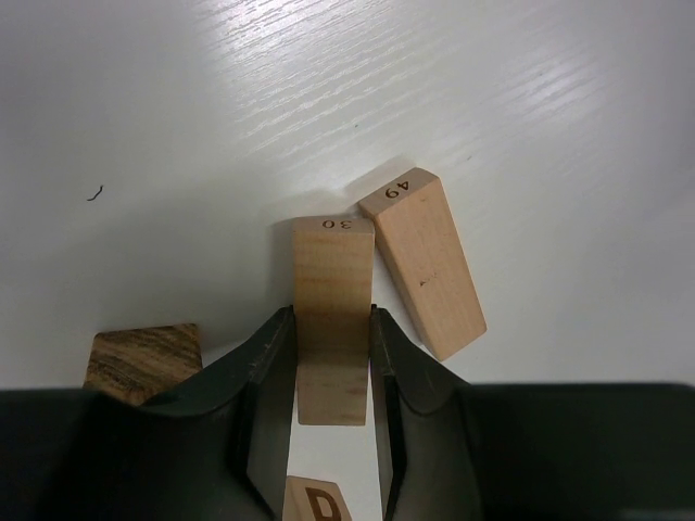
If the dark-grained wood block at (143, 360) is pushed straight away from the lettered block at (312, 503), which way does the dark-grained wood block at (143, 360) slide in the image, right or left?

left

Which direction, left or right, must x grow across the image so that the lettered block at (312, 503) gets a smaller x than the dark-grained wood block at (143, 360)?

left

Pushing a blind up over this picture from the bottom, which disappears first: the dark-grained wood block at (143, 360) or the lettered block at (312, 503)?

the lettered block

